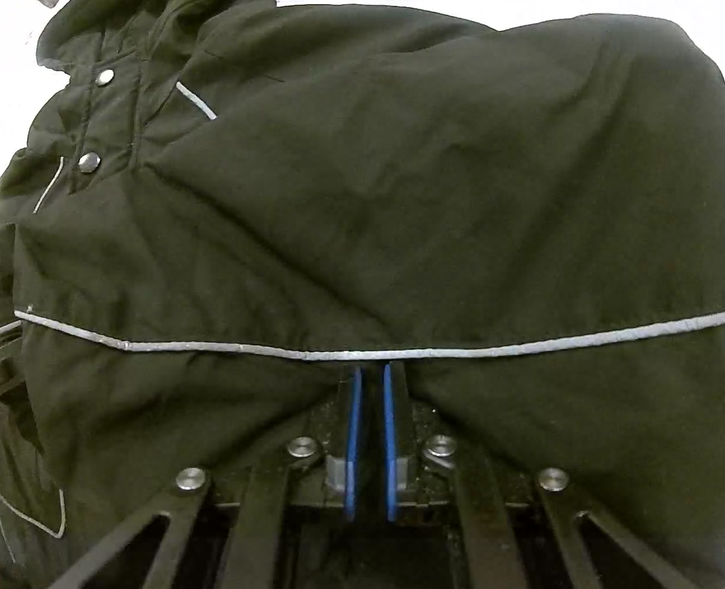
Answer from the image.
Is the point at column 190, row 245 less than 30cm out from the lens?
yes
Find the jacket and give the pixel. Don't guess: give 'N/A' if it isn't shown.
column 434, row 178
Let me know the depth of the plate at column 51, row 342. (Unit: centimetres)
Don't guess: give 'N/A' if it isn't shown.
N/A
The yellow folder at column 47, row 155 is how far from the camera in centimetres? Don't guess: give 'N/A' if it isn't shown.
N/A
